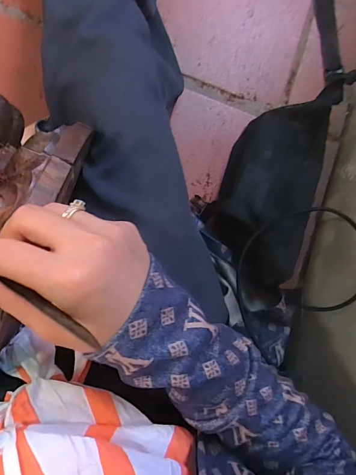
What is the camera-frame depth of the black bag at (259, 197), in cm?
55.9
